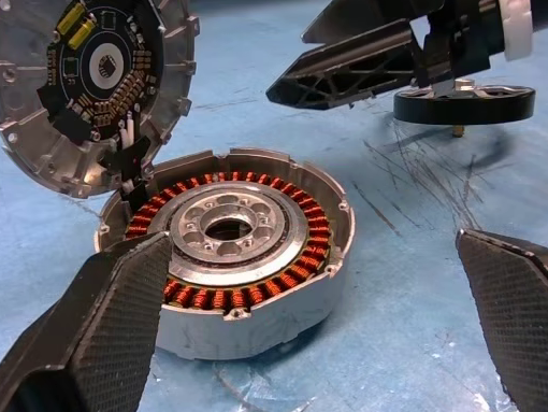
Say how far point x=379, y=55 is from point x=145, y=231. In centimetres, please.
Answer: A straight line from point x=379, y=55 to point x=145, y=231 would be 11.2 cm long.
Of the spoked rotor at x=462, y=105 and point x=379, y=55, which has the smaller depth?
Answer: The spoked rotor at x=462, y=105 and point x=379, y=55 differ in depth, and the closer of them is point x=379, y=55.
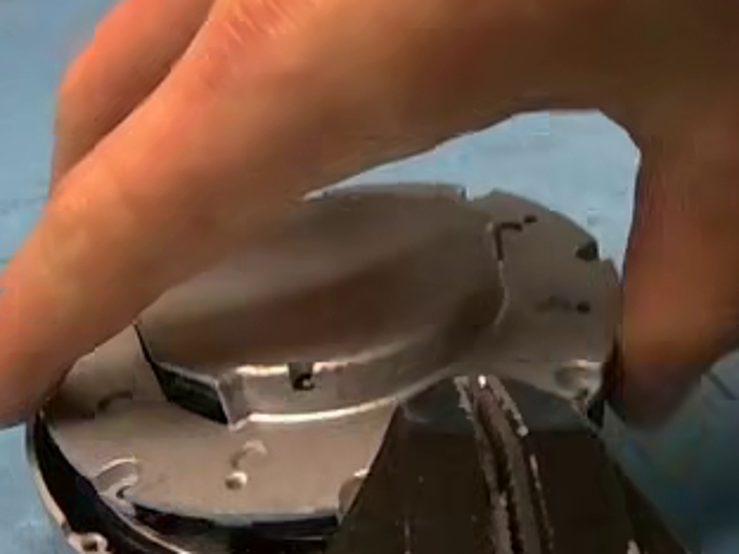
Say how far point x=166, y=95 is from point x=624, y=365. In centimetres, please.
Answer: A straight line from point x=166, y=95 to point x=624, y=365 would be 7.4 cm long.
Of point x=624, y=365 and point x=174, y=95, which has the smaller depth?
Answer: Point x=624, y=365 and point x=174, y=95 differ in depth, and the closer of them is point x=174, y=95.
